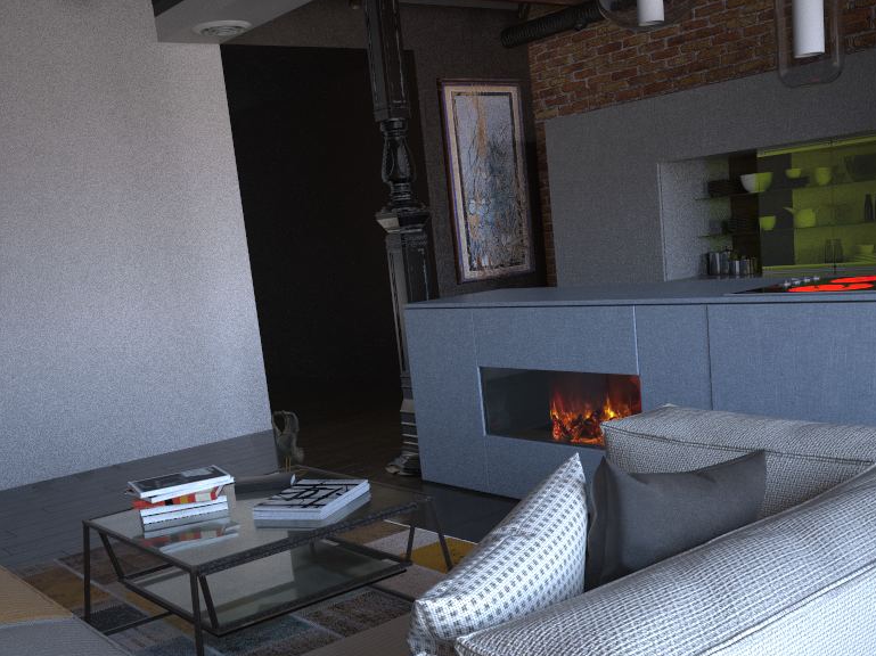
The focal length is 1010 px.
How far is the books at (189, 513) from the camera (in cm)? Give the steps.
Endpoints: (141, 518), (227, 503)
True span ≈ 26.3 cm
Span in pixels = √((227 − 141)² + (518 − 503)²) = 87 px
Distance from the camera = focal length × true span ÷ span in pixels = 1010 × 26.3 ÷ 87 = 305.3 cm
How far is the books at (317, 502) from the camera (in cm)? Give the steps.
Endpoints: (252, 516), (369, 484)
True span ≈ 35.1 cm
Span in pixels = √((369 − 252)² + (516 − 484)²) = 121 px
Distance from the camera = focal length × true span ÷ span in pixels = 1010 × 35.1 ÷ 121 = 293.0 cm
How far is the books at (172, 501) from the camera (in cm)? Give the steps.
Endpoints: (132, 507), (221, 493)
True span ≈ 26.8 cm
Span in pixels = √((221 − 132)² + (507 − 493)²) = 90 px
Distance from the camera = focal length × true span ÷ span in pixels = 1010 × 26.8 ÷ 90 = 300.8 cm
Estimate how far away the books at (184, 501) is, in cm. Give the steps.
Endpoints: (133, 508), (223, 494)
True span ≈ 27.2 cm
Span in pixels = √((223 − 133)² + (508 − 494)²) = 91 px
Distance from the camera = focal length × true span ÷ span in pixels = 1010 × 27.2 ÷ 91 = 301.9 cm
